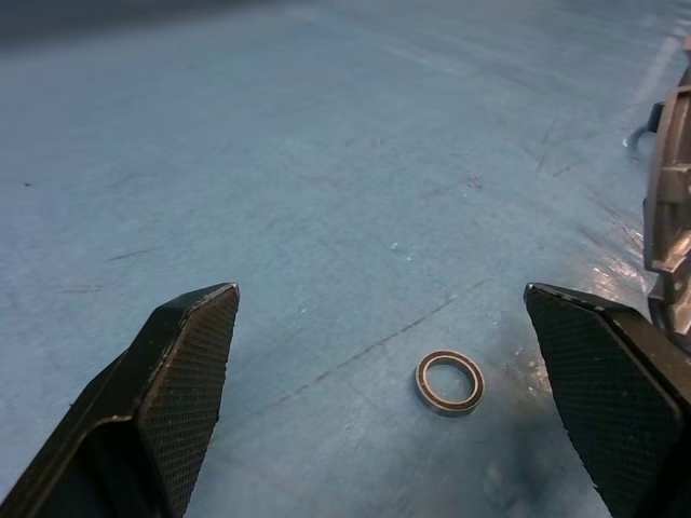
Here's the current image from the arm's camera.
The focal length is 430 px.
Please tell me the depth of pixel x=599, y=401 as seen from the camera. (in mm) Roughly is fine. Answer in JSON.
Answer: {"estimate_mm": 75}
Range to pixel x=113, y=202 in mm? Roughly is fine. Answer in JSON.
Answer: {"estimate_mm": 173}
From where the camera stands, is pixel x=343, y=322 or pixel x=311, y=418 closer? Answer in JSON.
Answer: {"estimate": "pixel x=311, y=418"}
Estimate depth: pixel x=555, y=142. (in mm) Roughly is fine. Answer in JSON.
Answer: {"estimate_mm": 237}
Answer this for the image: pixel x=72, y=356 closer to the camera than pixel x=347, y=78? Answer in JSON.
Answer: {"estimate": true}
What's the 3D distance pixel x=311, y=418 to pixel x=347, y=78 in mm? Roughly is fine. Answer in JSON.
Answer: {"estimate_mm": 227}
